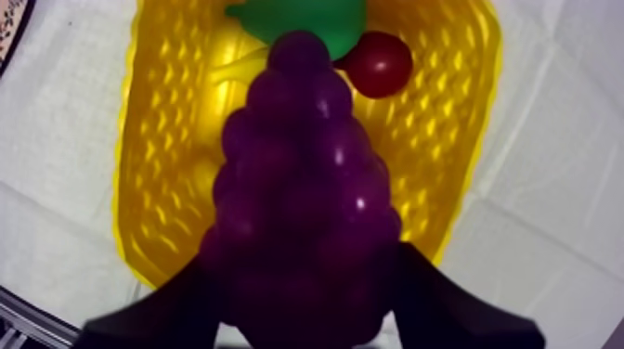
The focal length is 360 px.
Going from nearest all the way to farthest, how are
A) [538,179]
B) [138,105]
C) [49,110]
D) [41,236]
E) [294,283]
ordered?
[294,283] → [138,105] → [49,110] → [41,236] → [538,179]

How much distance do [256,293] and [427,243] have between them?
128mm

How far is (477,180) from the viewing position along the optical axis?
0.29 metres

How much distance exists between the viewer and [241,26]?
0.738ft

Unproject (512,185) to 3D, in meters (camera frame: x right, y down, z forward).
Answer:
(0.175, 0.009, 0.300)

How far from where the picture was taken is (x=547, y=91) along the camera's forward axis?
0.913 feet

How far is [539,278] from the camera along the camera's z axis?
34.5cm

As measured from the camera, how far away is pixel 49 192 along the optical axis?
24.2 centimetres

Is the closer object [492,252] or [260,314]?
[260,314]

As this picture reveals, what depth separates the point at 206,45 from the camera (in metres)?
0.21

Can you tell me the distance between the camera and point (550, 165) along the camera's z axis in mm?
302

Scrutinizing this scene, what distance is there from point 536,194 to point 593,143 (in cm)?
9.6

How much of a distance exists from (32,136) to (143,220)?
15.7 centimetres

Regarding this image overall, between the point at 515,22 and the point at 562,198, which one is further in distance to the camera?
the point at 562,198

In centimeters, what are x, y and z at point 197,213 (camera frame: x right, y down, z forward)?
(-8.4, 2.6, 23.2)

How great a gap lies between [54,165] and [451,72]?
0.30 m

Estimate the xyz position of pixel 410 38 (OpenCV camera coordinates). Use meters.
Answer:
(0.060, -0.093, 0.228)

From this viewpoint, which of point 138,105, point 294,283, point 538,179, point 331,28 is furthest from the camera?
point 538,179

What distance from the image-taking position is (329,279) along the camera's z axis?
0.10 meters

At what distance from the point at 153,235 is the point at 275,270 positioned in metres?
0.12

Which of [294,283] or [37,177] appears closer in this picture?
[294,283]

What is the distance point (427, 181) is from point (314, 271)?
134mm

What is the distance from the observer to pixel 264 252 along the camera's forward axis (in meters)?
0.10
